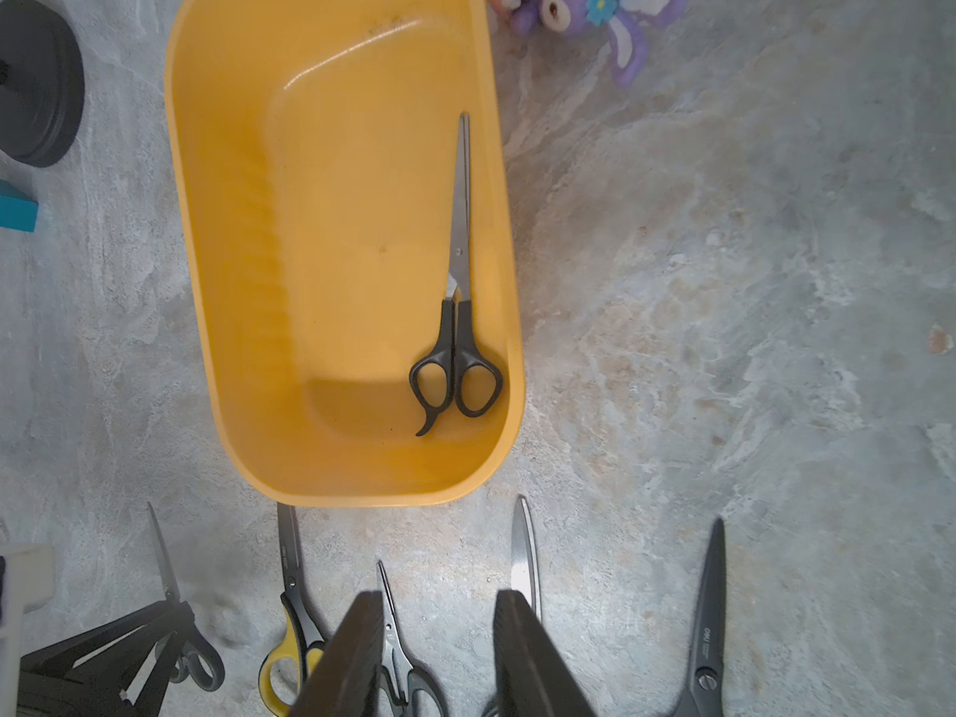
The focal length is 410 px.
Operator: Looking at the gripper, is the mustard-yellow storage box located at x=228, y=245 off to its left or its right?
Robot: left
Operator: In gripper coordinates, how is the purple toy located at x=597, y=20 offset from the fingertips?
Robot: 6.9cm right, 13.9cm up, 16.5cm forward
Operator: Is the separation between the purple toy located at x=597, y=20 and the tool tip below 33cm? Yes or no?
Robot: yes
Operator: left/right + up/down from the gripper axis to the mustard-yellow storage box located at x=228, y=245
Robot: 12.2cm left, 4.6cm up
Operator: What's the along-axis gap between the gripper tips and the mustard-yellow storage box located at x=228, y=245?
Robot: 17.6cm
